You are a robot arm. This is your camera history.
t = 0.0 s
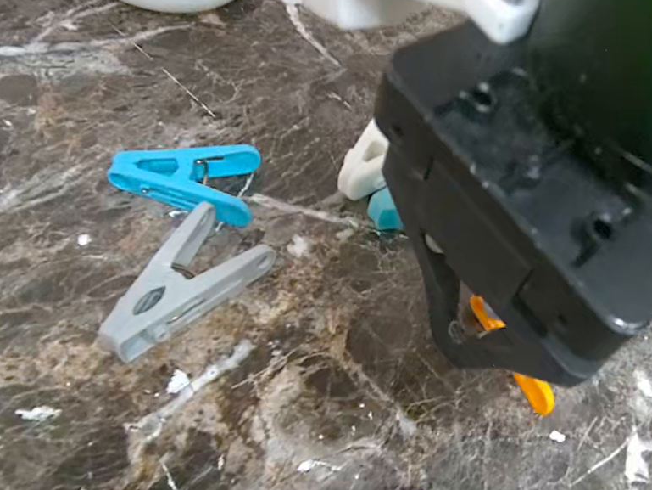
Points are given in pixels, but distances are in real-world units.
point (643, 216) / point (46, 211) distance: 190 mm
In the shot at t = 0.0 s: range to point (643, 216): 99 mm
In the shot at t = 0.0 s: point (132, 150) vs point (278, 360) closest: point (278, 360)
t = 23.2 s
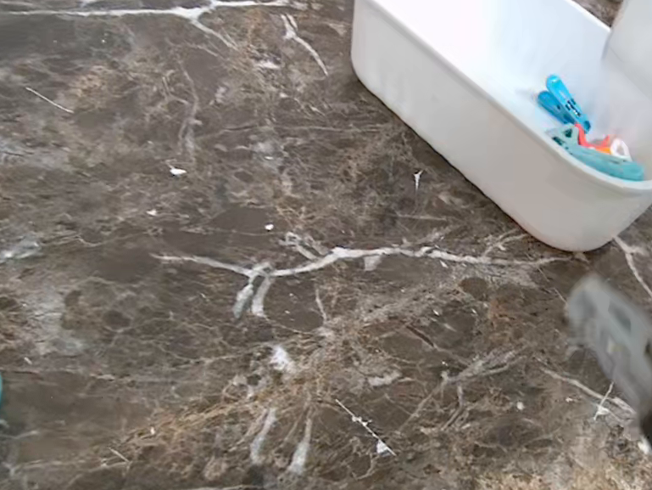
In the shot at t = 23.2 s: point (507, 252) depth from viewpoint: 330 mm
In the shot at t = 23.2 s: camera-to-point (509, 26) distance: 458 mm
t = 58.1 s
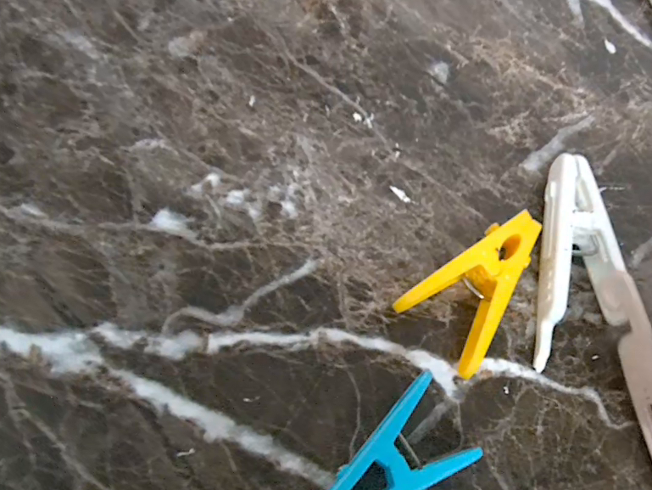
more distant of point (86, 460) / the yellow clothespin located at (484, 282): the yellow clothespin located at (484, 282)
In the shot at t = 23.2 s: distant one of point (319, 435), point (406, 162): point (406, 162)
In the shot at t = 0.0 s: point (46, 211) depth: 217 mm
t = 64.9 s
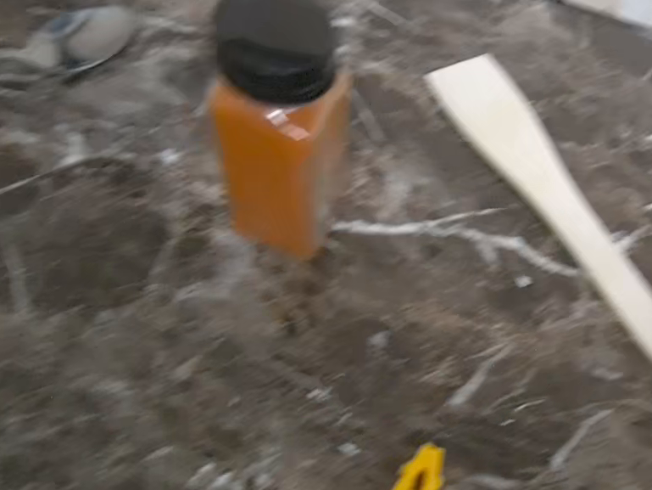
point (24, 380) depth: 259 mm
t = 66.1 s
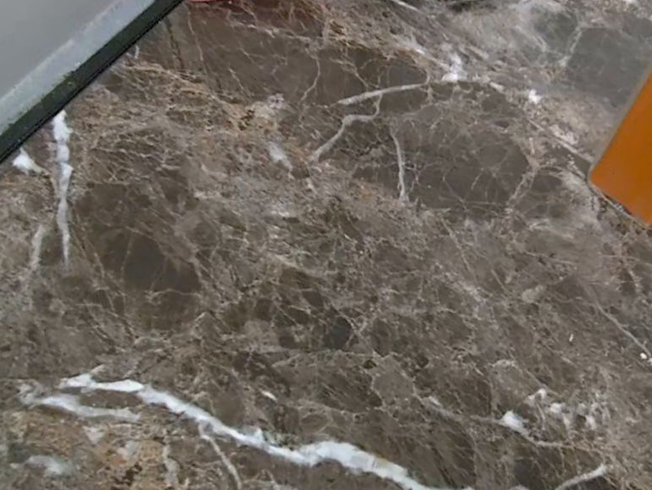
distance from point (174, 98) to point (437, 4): 146 mm
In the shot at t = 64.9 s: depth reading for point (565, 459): 237 mm
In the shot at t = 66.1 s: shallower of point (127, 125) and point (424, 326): point (424, 326)
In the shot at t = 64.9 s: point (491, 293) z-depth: 280 mm
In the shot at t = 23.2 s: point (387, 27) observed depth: 361 mm
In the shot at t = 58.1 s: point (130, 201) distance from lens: 175 mm
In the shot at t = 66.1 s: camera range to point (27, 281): 246 mm
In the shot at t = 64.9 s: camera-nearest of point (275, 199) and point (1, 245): point (275, 199)
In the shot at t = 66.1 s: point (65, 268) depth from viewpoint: 248 mm
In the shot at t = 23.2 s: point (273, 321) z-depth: 277 mm
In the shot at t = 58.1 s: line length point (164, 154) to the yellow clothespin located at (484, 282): 101 mm
